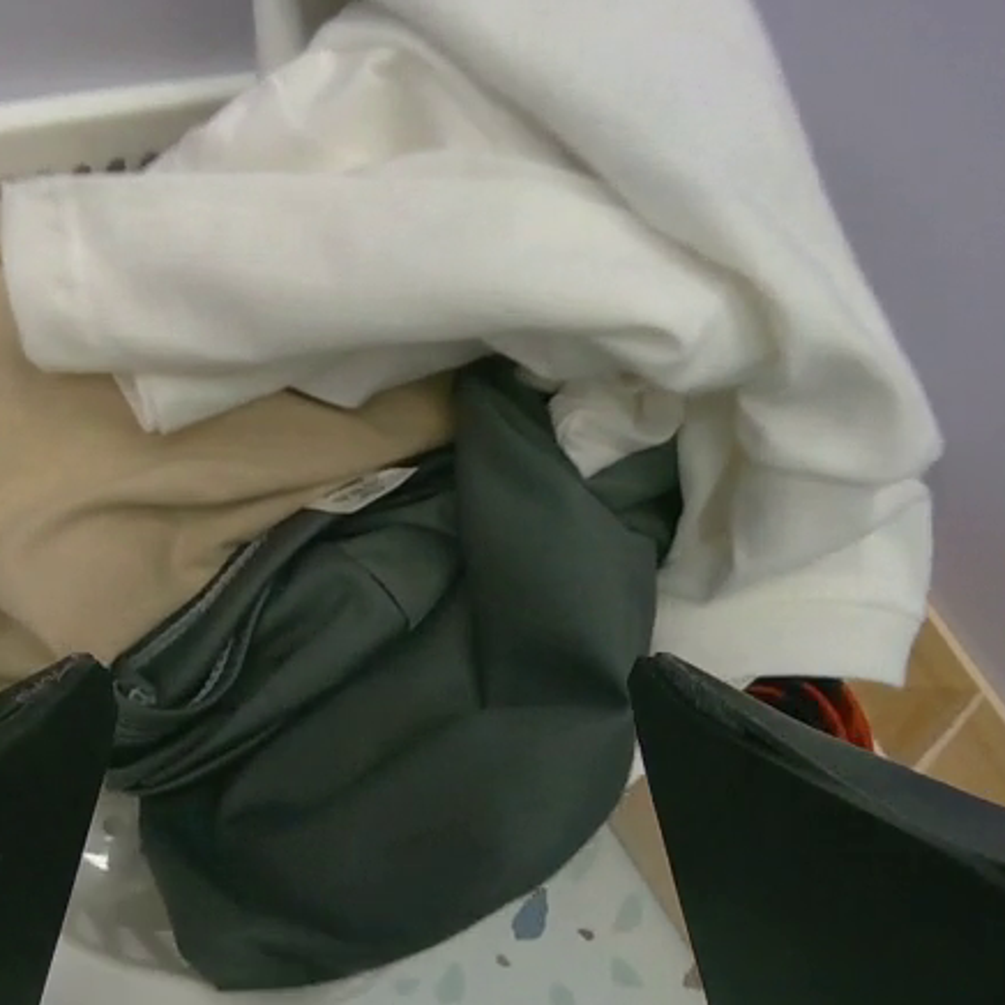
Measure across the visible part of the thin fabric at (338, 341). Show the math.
True span ≈ 20.1 cm
Edge pixels: (24, 341), (895, 341)
Span in the image = 895 - 24 = 871 px
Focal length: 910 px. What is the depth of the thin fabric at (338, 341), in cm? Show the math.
Distance from the camera = focal length × true span / span in the image = 910 × 20.1 / 871 = 21.0 cm
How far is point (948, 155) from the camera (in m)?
0.312
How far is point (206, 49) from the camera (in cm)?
26.2
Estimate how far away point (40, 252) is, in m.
0.213
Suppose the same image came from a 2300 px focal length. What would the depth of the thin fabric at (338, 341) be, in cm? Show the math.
Distance from the camera = focal length × true span / span in the image = 2300 × 20.1 / 871 = 53.1 cm
